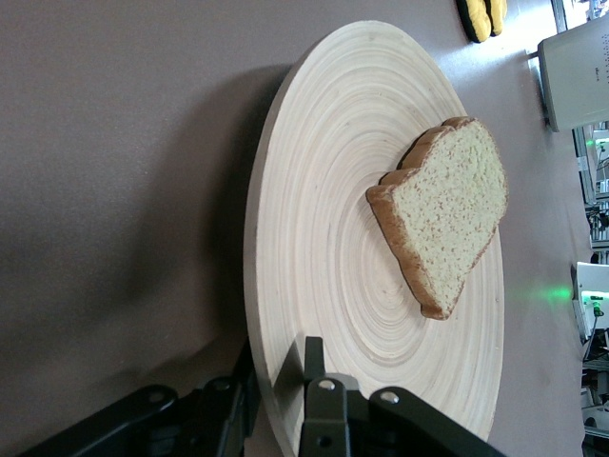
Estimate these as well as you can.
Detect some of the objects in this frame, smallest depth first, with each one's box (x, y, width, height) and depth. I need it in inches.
bread slice: [366, 117, 142, 203]; 10.6 in
white box: [538, 14, 71, 117]; 36.3 in

